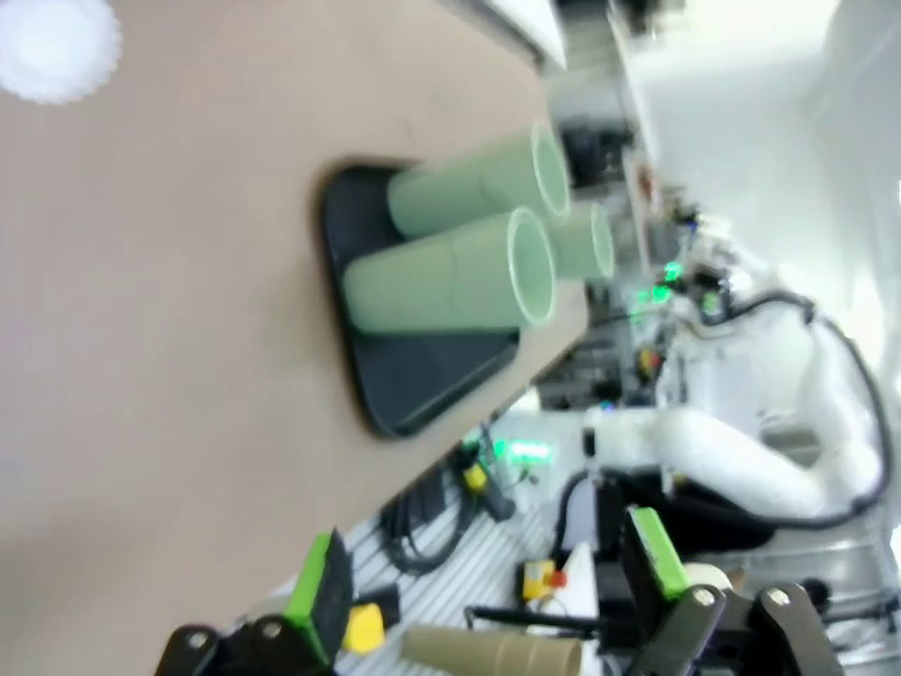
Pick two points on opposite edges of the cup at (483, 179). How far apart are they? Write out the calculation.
Real span ≈ 17.4 cm
Edges: (388, 191), (567, 169)
Span in the image = sqrt((567 - 388)^2 + (191 - 169)^2) = 180 px
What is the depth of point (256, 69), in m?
0.350
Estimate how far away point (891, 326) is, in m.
2.834
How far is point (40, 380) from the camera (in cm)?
20.8
